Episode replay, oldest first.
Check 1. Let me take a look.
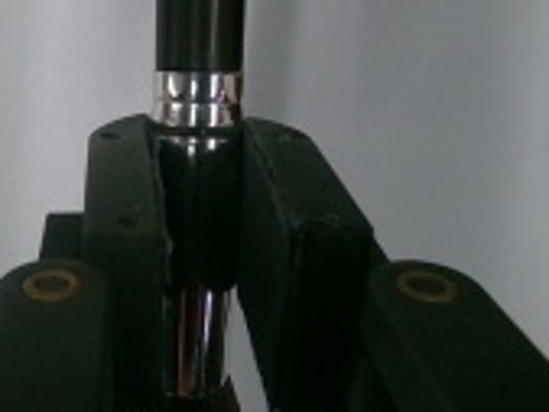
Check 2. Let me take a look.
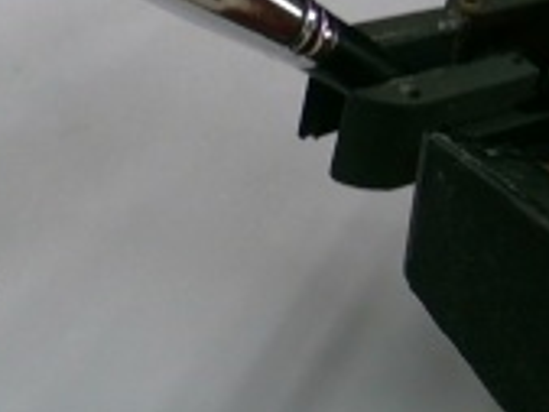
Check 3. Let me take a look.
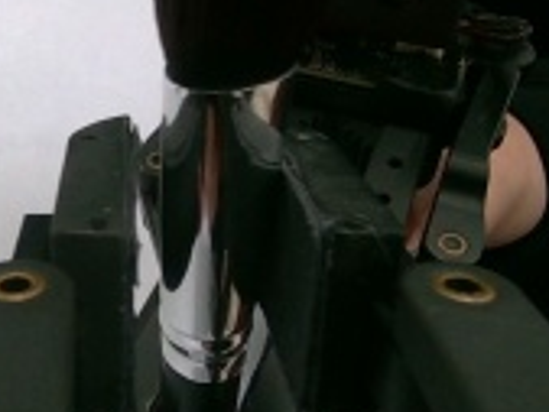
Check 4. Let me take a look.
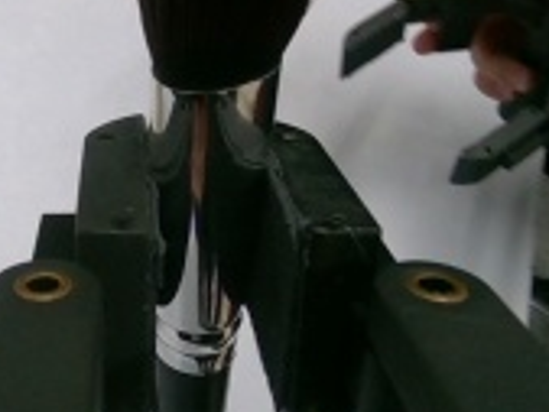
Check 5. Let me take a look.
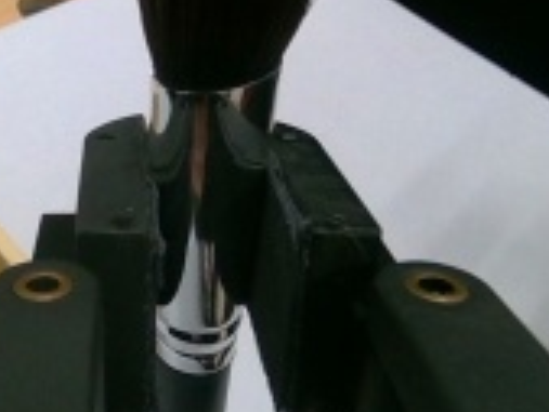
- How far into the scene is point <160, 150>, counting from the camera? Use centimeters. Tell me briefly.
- Looks like 9.2 cm.
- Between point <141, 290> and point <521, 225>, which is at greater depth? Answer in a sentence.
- My answer is point <521, 225>.
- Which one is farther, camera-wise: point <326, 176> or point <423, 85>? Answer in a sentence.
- The farther one is point <423, 85>.
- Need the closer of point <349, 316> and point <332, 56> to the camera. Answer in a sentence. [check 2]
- Point <332, 56> sits closer.
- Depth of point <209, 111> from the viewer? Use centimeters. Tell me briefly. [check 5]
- 8.7 cm or so.
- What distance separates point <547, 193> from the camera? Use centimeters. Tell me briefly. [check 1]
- About 21.1 cm.
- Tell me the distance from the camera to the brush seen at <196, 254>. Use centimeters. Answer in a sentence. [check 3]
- It's about 9.8 cm away.
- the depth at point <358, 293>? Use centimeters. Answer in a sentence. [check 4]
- The camera is 8.5 cm from point <358, 293>.
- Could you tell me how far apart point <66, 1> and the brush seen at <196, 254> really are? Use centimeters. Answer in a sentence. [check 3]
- My estimate is 36.6 cm.
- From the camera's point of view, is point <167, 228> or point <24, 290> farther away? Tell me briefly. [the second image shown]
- point <167, 228>
